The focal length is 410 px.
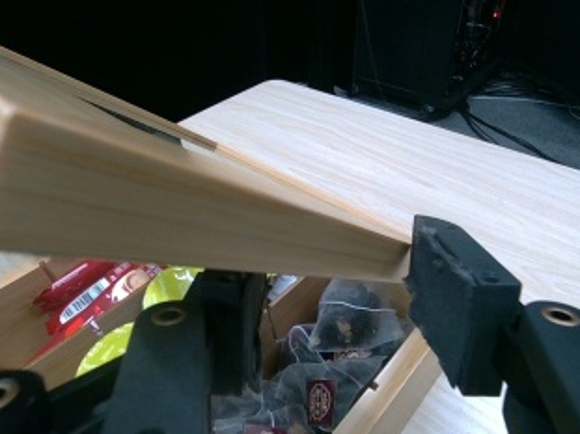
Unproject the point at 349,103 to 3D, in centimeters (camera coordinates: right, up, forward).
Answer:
(8.4, 15.8, 56.3)

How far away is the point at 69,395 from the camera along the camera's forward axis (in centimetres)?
6.1

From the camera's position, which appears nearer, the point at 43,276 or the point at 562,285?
the point at 43,276

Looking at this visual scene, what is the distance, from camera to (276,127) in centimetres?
52.5

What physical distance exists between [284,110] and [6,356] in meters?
0.417

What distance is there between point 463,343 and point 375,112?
0.501 metres

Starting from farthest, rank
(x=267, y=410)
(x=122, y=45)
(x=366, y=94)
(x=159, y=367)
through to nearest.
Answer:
(x=366, y=94), (x=122, y=45), (x=267, y=410), (x=159, y=367)

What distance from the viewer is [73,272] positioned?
262mm

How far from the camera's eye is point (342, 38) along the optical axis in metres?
1.622

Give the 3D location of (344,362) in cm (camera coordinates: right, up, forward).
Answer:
(2.8, -7.4, 20.5)

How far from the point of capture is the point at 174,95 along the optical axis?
1367 mm

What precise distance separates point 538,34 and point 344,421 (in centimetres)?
204.8

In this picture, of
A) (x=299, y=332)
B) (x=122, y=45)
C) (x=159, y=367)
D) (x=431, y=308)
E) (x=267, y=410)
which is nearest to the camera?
(x=159, y=367)

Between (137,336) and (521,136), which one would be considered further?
(521,136)

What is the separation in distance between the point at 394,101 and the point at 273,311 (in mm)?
1725

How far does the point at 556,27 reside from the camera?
157.6 cm

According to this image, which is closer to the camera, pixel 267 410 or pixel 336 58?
pixel 267 410

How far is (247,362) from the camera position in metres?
0.078

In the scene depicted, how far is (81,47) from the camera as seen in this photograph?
1.099 m

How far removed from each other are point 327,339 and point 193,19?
4.380 ft

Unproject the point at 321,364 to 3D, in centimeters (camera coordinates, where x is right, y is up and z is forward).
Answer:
(1.6, -7.4, 20.2)

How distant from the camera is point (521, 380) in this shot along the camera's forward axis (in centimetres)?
6.5
